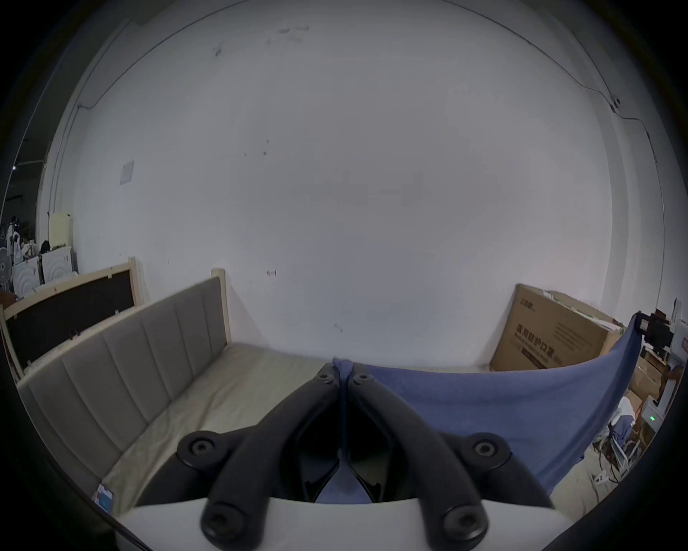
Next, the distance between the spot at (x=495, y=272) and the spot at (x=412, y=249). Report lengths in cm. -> around 46.1 centimetres
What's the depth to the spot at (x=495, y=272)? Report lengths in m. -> around 0.818 metres
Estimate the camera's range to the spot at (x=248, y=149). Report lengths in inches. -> around 29.8 inches
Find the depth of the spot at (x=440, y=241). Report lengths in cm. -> around 80.7 centimetres
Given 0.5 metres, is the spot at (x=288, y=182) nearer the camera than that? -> no
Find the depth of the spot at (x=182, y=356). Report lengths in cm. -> around 58.2 centimetres
